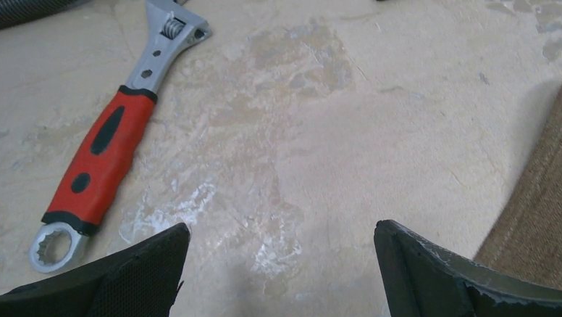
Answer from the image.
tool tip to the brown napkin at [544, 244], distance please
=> 13.8 centimeters.
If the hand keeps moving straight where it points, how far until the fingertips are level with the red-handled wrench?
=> 17.6 centimeters.
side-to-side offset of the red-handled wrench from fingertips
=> Left: 9.2 centimeters.
